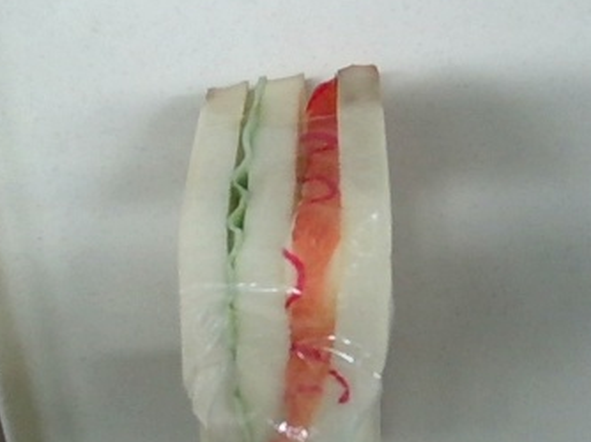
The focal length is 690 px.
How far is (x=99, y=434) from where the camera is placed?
23.8 cm

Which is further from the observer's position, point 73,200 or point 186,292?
point 73,200

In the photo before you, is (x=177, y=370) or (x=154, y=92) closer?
(x=154, y=92)

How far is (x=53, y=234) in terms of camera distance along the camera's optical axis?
0.218m

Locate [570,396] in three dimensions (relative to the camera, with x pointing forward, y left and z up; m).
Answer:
(0.230, -0.095, -0.061)

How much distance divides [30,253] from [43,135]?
0.125ft

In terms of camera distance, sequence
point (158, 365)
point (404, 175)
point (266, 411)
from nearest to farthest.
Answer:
point (266, 411), point (404, 175), point (158, 365)

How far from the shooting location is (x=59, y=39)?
20.2 cm

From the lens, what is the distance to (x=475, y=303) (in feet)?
0.725

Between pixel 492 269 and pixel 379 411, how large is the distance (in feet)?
0.205

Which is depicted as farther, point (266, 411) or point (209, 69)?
point (209, 69)

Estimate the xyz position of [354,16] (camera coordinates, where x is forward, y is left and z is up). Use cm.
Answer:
(19.7, -1.7, 5.8)

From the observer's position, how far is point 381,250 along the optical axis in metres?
0.143

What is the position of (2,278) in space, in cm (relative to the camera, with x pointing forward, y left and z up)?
(21.9, 9.2, -1.8)

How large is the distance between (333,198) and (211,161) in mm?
33

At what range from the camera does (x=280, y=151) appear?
16.5 centimetres

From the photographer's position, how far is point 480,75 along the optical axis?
0.201 m

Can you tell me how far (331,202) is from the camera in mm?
149

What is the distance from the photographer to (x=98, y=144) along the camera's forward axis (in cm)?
21.0

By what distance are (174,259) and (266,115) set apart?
66 mm

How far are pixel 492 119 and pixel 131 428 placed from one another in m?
0.158

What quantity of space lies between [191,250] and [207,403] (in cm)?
3.3

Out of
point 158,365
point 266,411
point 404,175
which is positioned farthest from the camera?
point 158,365
